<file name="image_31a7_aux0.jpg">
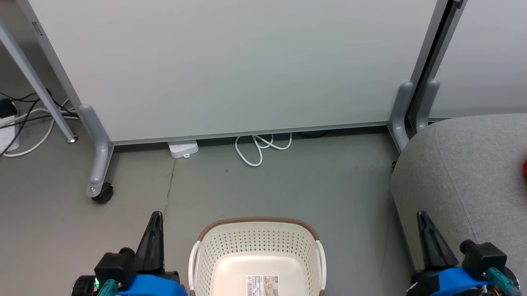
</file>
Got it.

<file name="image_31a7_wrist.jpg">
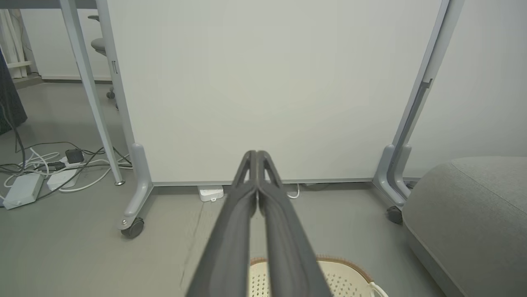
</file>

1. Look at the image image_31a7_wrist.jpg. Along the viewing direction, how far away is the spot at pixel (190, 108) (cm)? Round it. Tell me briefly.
About 65 centimeters from the camera.
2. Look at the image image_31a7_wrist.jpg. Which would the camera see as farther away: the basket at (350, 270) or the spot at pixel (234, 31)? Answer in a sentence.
The spot at pixel (234, 31) is further away.
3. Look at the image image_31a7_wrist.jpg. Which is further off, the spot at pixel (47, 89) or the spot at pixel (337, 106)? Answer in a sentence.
I'd go with the spot at pixel (47, 89).
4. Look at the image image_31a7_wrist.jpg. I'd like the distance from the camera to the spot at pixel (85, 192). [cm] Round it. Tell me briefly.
About 79 centimeters from the camera.
